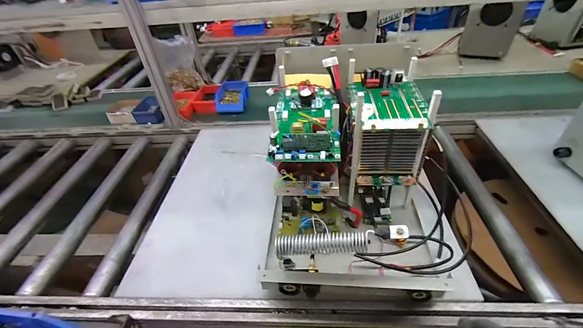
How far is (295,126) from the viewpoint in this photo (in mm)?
510

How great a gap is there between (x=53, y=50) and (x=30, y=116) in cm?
60.2

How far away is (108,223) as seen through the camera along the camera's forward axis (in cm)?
123.0

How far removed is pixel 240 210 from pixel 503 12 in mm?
1320

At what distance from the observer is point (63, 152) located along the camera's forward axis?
101.7 centimetres

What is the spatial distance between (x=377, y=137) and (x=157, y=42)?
0.952 m

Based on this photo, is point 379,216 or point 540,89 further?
point 540,89

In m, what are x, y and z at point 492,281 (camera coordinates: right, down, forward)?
(0.531, 0.311, 0.752)

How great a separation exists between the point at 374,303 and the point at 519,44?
60.29 inches

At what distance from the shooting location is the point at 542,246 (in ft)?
2.603

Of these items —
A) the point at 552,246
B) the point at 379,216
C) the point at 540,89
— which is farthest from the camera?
the point at 540,89

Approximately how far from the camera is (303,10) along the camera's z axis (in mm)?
791

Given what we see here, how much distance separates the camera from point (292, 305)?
1.714ft

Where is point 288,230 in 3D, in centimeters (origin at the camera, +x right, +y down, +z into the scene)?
(-0.7, 14.2, 60.7)

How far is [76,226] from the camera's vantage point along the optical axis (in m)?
0.720

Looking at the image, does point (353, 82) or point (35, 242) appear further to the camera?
point (35, 242)

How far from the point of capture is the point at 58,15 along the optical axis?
794 millimetres

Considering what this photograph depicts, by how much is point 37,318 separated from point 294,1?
34.30 inches

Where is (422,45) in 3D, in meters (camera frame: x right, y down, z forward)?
(0.672, -0.608, 1.460)

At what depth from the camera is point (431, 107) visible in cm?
49.7

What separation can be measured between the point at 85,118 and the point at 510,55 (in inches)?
73.72

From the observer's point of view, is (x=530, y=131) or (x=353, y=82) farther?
(x=530, y=131)

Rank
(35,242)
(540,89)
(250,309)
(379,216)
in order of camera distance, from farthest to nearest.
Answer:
(540,89)
(35,242)
(379,216)
(250,309)
